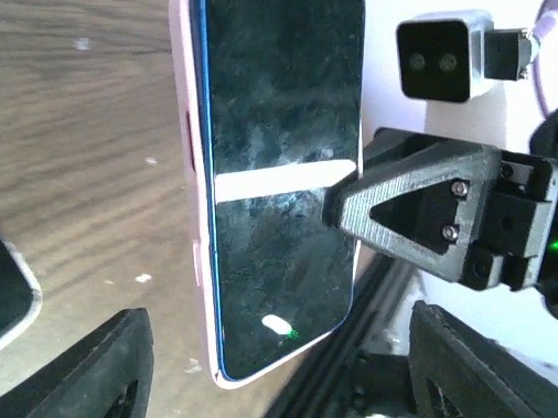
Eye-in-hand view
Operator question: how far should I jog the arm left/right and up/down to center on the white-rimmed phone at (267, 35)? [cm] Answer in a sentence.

Slide 0.4 cm left and 5.4 cm up.

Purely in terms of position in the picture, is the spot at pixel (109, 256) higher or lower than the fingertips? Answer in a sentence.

The spot at pixel (109, 256) is higher in the picture.

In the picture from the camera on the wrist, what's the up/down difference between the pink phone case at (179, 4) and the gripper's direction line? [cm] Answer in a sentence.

Jog 6.4 cm up.

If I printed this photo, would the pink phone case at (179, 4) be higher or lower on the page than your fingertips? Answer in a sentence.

The pink phone case at (179, 4) is higher in the photo.

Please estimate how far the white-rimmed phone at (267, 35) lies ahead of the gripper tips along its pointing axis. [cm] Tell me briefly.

Looks like 7.2 cm.

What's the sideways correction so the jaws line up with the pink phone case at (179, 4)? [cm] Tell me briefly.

About 2.9 cm left, I think.

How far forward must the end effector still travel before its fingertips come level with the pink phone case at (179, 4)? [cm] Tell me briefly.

6.2 cm.

